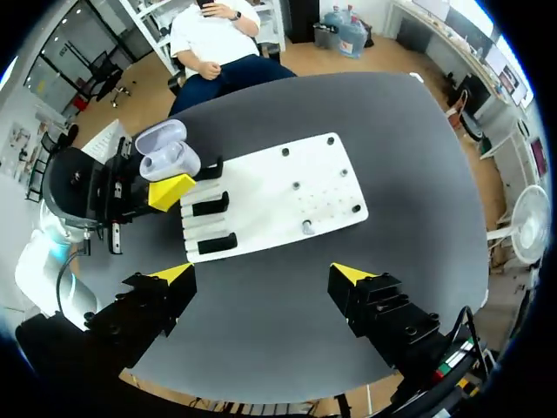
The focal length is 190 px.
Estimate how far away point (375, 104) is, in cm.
30.7
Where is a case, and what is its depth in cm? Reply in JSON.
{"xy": [165, 153], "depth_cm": 12.5}
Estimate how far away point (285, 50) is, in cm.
139.1
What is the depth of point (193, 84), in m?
0.703
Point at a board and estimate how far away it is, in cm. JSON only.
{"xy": [269, 184], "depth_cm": 28.9}
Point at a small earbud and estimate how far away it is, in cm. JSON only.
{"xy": [306, 228], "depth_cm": 23.6}
